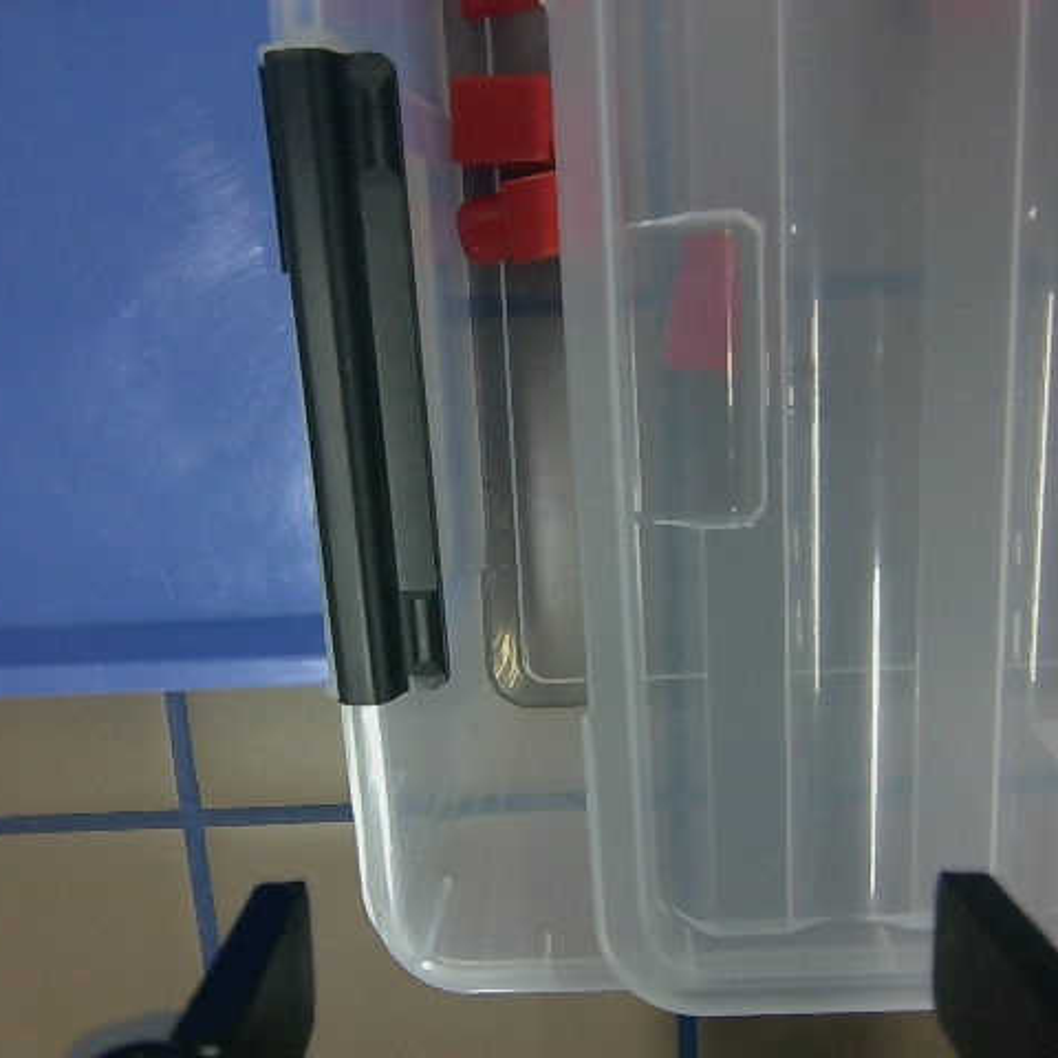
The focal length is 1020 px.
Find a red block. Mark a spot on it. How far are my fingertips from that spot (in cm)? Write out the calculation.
Where the fingertips would meet: pixel (616, 899), depth ~ 16.0 cm
Red block: pixel (499, 111), depth ~ 38.5 cm
Forward = object depth - fingertip depth = 38.5 - 16.0 = 22.5 cm
Right of the fingertips ~ -2.7 cm
Down from the fingertips ~ -21.7 cm
Distance = sqrt(forward**2 + right**2 + down**2) = sqrt(22.5**2 + (-2.7)**2 + (-21.7)**2) = 31.4 cm
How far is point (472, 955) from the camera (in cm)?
31.9
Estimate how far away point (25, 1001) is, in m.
0.53
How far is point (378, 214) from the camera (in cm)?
26.9
